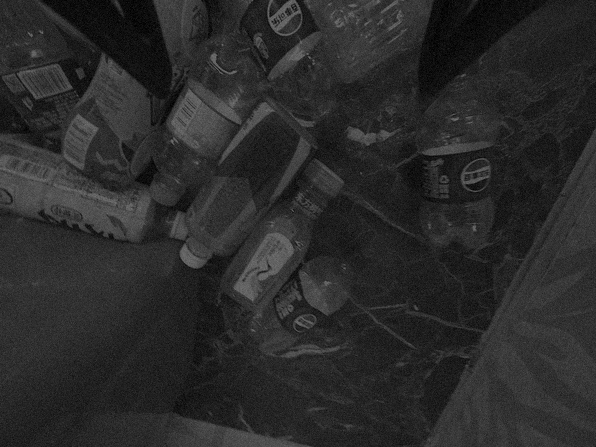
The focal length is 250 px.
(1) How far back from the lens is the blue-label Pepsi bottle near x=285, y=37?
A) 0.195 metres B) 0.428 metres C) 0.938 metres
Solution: A
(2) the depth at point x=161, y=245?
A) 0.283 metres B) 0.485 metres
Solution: A
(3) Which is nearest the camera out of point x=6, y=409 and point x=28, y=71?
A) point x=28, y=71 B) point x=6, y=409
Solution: B
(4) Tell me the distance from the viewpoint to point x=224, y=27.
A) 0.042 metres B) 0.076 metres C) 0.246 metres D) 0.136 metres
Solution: C
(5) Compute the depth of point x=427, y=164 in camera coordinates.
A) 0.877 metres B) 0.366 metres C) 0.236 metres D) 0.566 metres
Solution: C
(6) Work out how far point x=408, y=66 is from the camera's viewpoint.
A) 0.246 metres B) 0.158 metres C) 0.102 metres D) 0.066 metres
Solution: A
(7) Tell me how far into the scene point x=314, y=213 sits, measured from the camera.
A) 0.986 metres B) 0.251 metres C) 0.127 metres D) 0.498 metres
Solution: B
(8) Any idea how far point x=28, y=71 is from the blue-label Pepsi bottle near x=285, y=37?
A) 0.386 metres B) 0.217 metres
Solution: B
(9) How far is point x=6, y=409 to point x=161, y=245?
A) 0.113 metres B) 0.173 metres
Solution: B
